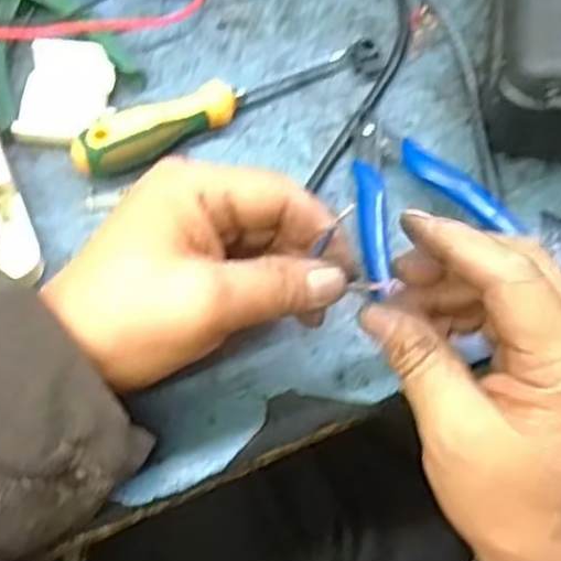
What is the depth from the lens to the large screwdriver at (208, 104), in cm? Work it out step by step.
Opposite edges: (71, 158), (382, 55)
Real span parallel to the image plane: about 17.7 cm
Apparent span = sqrt((382 - 71)^2 + (158 - 55)^2) = 328 px
Focal length: about 780 px
Depth = focal length * real span / apparent span = 780 * 17.7 / 328 = 42.1 cm
